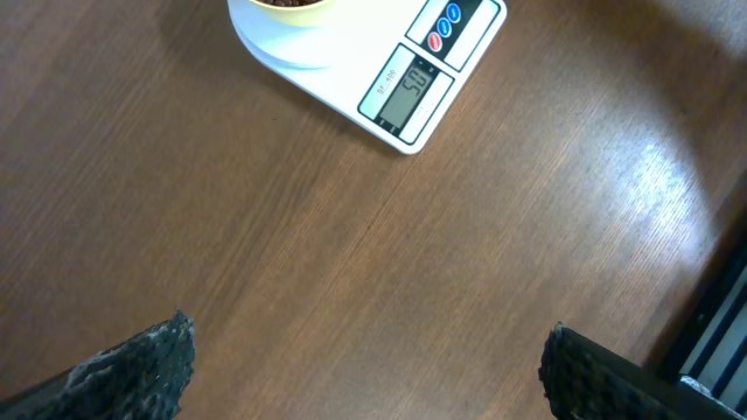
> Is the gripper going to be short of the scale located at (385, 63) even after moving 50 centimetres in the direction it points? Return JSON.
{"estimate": false}
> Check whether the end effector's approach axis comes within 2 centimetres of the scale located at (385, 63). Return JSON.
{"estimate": false}
